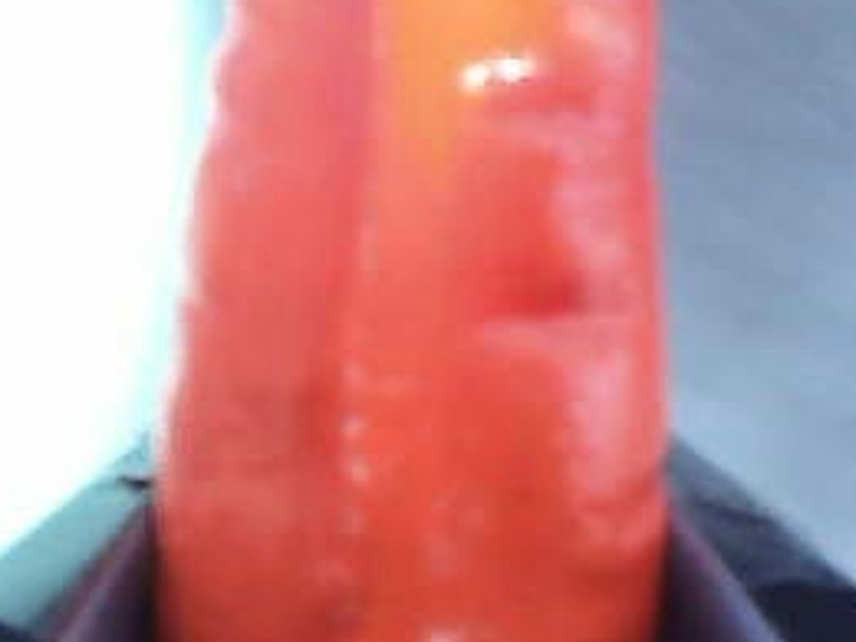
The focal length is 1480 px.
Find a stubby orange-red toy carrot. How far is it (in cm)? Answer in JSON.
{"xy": [413, 446], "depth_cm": 9.8}
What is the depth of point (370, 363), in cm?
9.8
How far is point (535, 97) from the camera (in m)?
0.10
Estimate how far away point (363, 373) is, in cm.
9.8
